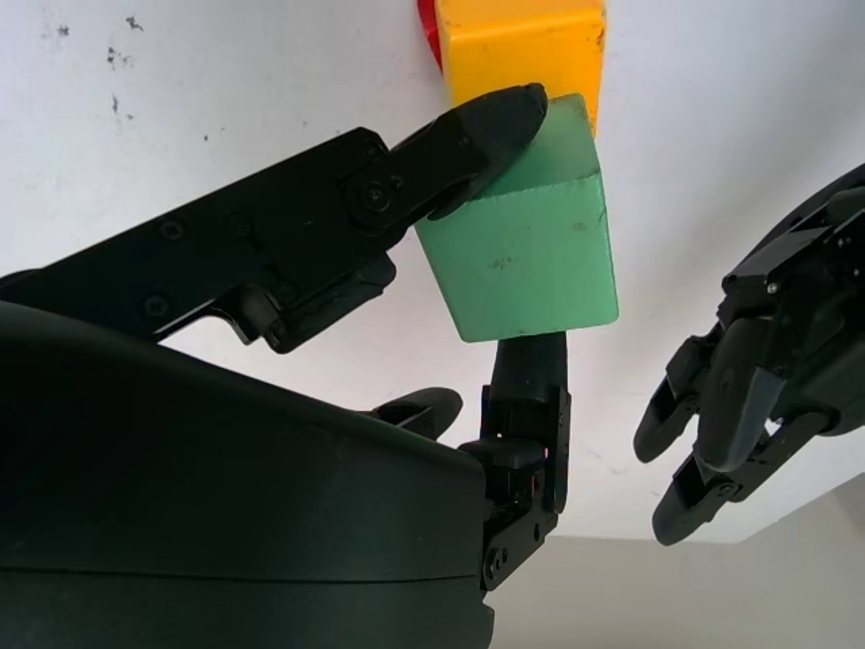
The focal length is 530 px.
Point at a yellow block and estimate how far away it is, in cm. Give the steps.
Position in the image: (500, 43)
Edge pixels: (443, 64), (602, 64)
Apparent size = 602 - 443 = 159 px
True size ≈ 4.9 cm
Depth = focal length * true size / apparent size = 530 * 4.9 / 159 = 16.3 cm
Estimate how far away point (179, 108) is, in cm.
25.9
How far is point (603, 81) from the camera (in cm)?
26.6
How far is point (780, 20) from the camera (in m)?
0.25
